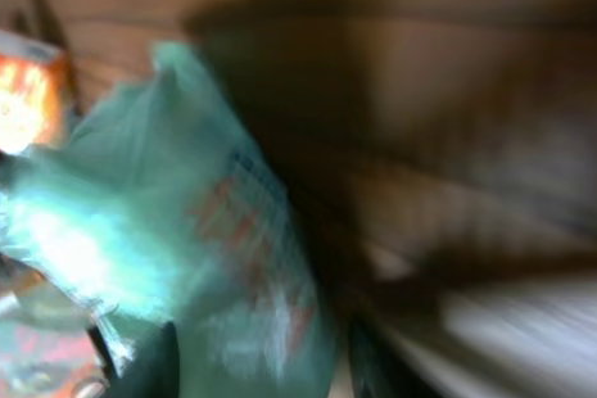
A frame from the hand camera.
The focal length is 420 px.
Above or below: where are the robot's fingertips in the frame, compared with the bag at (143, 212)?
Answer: Below.
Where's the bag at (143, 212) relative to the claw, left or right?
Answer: Left.
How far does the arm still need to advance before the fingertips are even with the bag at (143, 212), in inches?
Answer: 0.4 inches.
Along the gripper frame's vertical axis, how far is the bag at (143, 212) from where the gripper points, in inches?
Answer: Up 1.2 inches.
